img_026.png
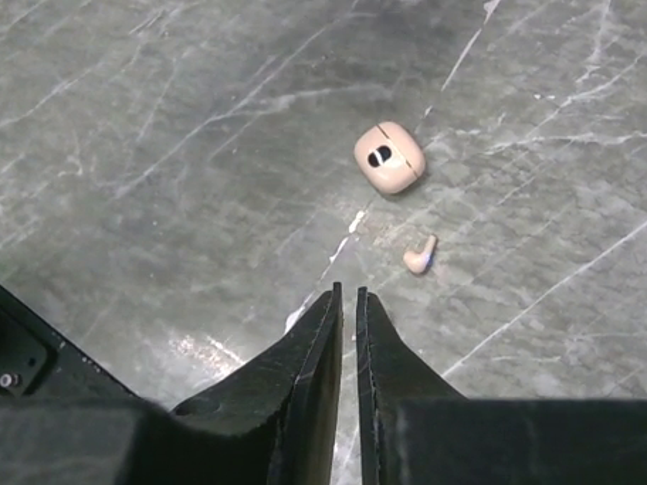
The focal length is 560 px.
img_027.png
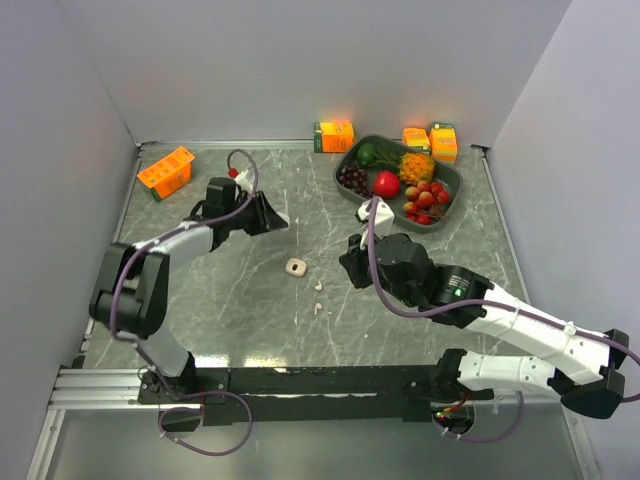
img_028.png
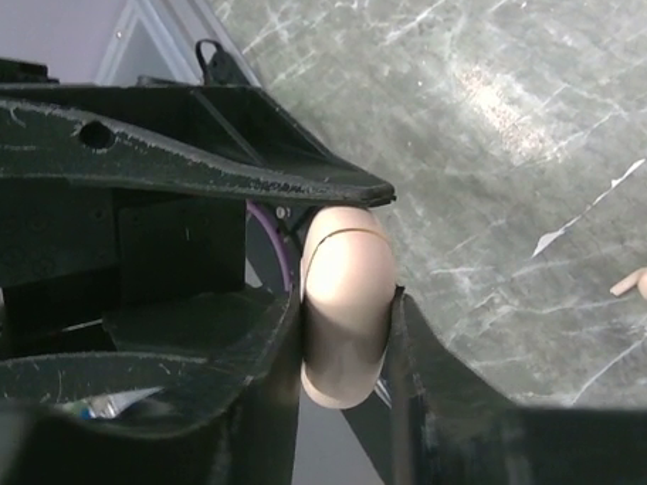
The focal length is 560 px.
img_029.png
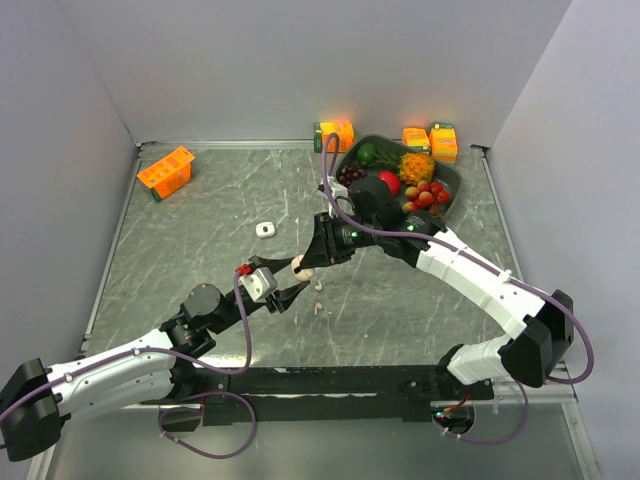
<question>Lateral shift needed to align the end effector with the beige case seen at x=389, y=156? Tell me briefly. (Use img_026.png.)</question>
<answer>Close to 1.9 centimeters right.</answer>
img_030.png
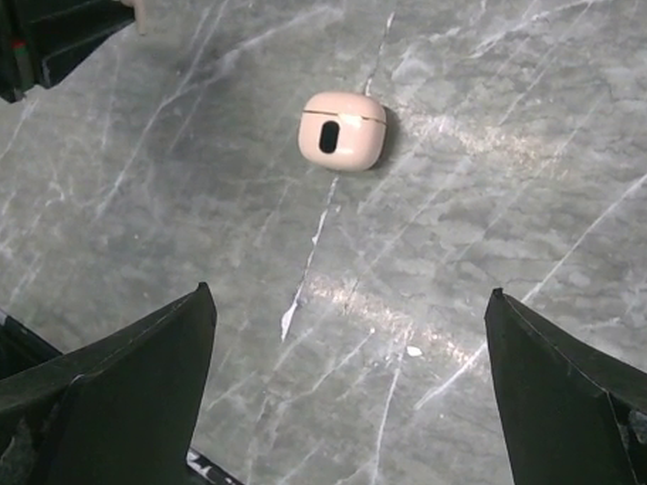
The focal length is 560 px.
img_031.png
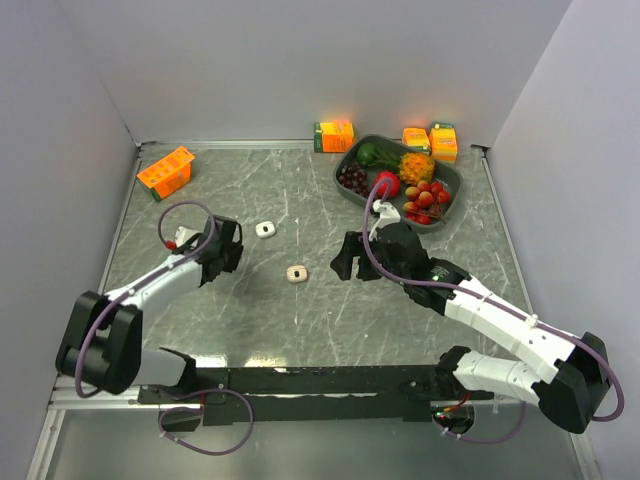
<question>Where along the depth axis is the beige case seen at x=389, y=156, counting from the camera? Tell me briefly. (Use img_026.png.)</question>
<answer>Somewhere near 41.5 centimeters.</answer>
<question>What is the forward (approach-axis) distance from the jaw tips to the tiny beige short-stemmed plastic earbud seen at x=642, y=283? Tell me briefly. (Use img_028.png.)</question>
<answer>9.8 centimeters forward.</answer>
